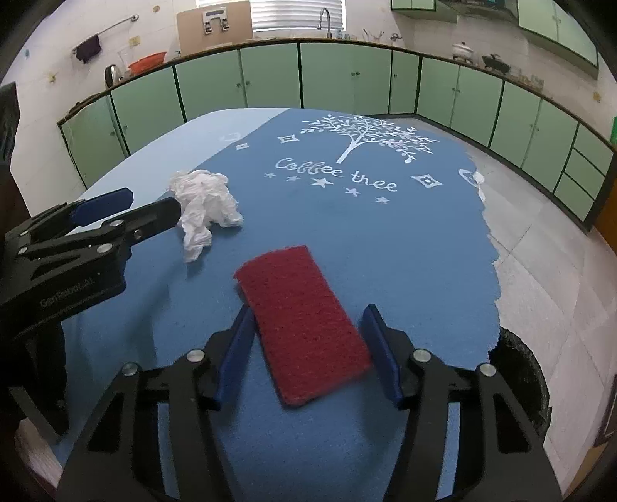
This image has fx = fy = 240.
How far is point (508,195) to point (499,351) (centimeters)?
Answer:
Around 157.6 cm.
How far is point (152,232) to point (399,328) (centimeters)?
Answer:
Around 14.3 cm.
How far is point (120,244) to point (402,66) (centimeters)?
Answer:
Around 250.3 cm.
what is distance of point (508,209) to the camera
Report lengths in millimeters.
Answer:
991 mm or so.
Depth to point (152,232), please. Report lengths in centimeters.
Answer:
About 10.4 cm from the camera.
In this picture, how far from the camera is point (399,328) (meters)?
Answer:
The depth is 0.118 m.
